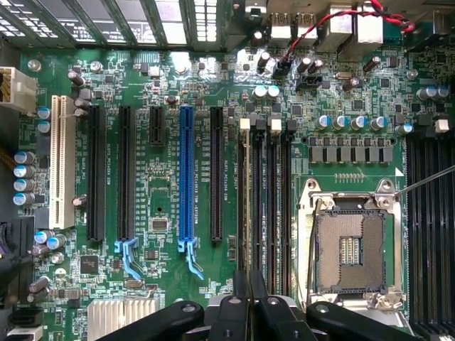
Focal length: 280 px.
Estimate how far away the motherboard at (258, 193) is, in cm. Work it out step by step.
Actual size ≈ 26.3 cm
Edges: (15, 195), (394, 192)
Size in pixels = √((394 − 15)² + (195 − 192)²) = 379 px
Depth = focal length × actual size / size in pixels = 280 × 26.3 / 379 = 19.4 cm
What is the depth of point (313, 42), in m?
0.195
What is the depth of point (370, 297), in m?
0.198
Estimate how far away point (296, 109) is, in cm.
20.2
